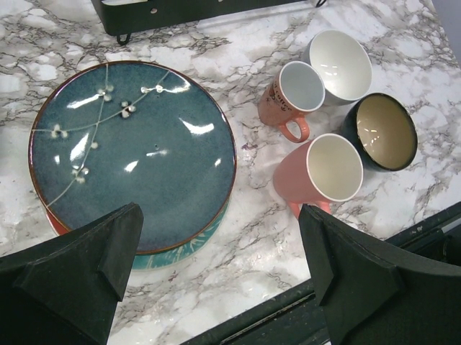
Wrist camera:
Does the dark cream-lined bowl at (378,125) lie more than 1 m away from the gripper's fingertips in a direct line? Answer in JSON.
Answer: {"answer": false}
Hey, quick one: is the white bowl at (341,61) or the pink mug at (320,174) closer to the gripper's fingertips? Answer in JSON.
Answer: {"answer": "pink mug"}
